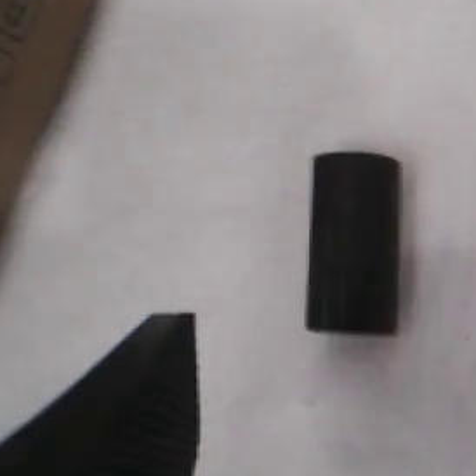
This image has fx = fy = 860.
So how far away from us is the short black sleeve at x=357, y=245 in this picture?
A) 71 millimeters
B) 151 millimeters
B

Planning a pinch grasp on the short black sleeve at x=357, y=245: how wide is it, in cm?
1.6 centimeters

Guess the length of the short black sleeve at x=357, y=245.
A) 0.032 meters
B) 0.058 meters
A

